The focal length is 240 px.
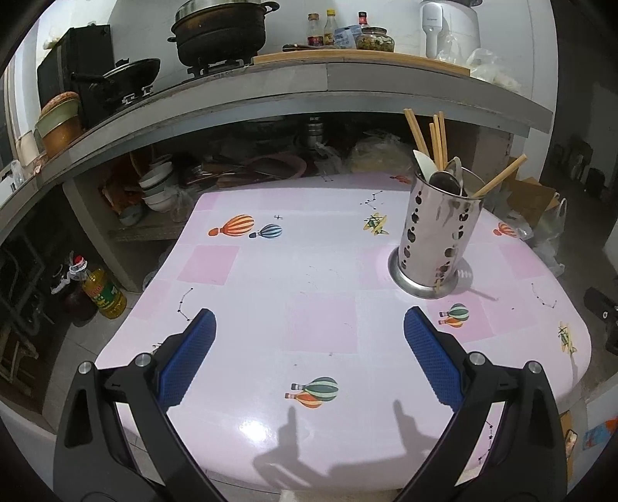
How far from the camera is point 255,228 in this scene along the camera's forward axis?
1.475 feet

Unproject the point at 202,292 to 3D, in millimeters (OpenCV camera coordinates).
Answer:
(-168, 74, 338)

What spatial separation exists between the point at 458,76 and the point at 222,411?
65.4 centimetres

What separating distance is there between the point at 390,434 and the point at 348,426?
47 mm

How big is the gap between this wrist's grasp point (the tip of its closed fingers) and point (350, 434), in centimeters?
17.1

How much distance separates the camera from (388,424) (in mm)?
185

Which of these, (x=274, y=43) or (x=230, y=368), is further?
(x=274, y=43)

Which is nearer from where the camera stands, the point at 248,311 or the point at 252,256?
the point at 248,311

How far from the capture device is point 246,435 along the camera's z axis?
7.11 inches

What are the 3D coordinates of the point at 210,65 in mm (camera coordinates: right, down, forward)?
(-301, -541, 512)

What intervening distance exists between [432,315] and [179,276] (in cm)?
40.6

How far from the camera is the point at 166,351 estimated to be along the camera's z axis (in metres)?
0.07

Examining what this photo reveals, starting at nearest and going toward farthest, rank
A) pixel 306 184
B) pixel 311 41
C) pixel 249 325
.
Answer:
pixel 249 325, pixel 306 184, pixel 311 41

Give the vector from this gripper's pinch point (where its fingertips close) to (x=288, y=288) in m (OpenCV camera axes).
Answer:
(-0.032, 0.028, 0.210)

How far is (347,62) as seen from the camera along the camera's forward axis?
0.33 m

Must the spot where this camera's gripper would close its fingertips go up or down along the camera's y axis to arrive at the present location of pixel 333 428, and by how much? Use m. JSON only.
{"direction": "down", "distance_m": 0.152}

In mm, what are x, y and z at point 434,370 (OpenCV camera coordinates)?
(51, 51, 77)

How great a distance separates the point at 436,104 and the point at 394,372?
0.49m

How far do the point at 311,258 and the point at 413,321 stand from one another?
0.29m

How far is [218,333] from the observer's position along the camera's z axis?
0.932 feet

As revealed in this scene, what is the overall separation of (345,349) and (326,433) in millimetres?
105

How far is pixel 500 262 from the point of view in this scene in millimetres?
335

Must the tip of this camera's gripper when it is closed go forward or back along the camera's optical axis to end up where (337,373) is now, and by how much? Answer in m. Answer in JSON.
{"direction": "forward", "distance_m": 0.109}

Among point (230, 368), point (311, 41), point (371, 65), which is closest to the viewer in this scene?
point (230, 368)

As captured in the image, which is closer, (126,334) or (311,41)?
(126,334)

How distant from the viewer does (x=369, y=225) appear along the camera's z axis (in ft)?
1.44

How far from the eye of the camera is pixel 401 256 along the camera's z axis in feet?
1.06
